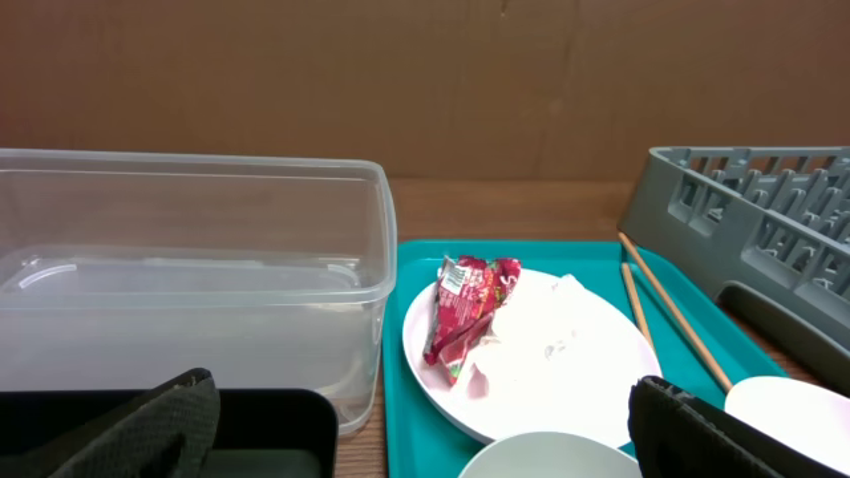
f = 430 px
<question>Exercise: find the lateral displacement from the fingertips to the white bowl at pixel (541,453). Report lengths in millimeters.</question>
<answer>59mm to the right.</answer>
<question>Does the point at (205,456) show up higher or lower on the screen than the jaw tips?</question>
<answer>Lower.</answer>
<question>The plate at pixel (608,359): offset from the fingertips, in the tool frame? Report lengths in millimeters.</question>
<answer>141mm to the right, 154mm down, 185mm forward.</answer>
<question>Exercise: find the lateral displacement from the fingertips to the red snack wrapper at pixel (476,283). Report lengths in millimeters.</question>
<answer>41mm to the right.</answer>
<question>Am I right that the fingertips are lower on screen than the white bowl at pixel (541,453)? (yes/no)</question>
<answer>No.</answer>
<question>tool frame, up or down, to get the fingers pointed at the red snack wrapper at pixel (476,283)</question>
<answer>Down.</answer>
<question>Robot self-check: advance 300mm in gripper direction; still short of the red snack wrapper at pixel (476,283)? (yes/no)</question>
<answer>No.</answer>
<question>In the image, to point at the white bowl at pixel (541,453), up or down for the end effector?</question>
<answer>Down.</answer>
